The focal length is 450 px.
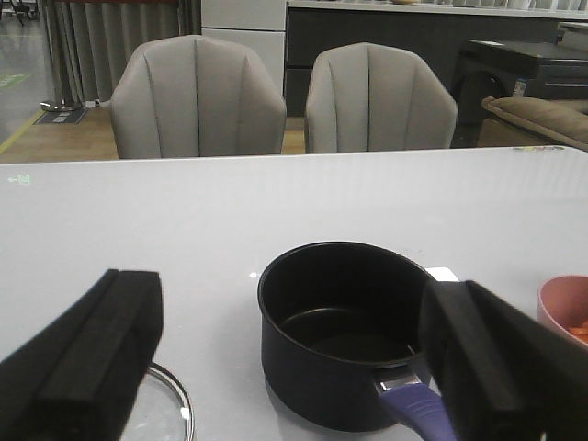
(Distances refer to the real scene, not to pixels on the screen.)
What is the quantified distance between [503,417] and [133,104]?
1248mm

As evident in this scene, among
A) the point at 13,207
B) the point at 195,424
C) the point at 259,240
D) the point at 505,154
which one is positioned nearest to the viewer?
the point at 195,424

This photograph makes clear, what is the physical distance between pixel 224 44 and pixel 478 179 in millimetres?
829

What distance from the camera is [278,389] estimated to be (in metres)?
0.389

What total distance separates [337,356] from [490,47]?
80.64 inches

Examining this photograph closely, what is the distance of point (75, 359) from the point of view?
0.075 metres

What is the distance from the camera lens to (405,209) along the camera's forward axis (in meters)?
0.747

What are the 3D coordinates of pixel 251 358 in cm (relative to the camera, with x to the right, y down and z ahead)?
(-4.2, 15.4, 43.9)

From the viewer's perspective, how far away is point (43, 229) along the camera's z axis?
0.630 m

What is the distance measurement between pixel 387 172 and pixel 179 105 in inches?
27.12

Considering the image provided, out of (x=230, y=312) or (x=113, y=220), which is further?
(x=113, y=220)

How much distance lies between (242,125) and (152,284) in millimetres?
1252

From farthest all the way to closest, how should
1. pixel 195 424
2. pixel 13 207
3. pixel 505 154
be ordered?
pixel 505 154
pixel 13 207
pixel 195 424

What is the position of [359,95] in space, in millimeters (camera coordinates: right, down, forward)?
(199, -322, 1385)

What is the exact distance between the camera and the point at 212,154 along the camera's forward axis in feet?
4.468

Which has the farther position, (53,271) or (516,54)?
(516,54)

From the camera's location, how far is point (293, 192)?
0.781m

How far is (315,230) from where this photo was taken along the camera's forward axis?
67.0cm

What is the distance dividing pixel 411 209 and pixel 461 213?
82 millimetres

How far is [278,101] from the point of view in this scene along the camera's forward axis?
1.268 m

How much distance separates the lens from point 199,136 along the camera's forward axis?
134.8 centimetres

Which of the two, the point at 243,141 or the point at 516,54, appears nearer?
the point at 243,141

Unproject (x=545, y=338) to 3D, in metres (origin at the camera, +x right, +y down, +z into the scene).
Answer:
(0.043, 0.024, 0.078)
